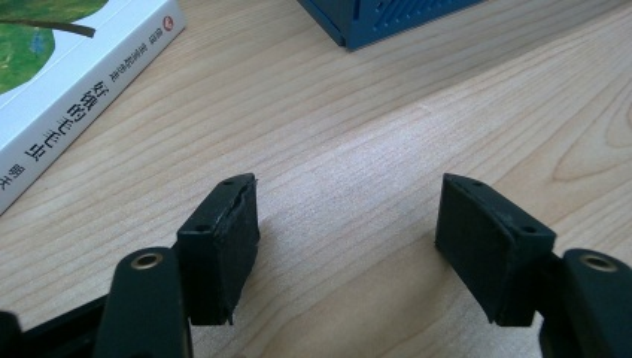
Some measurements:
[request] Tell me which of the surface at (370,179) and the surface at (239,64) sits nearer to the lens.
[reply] The surface at (370,179).
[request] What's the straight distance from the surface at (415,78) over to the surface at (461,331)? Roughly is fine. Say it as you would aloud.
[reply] Ten centimetres.
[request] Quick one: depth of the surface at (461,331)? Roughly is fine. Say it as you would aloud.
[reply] Nine centimetres.
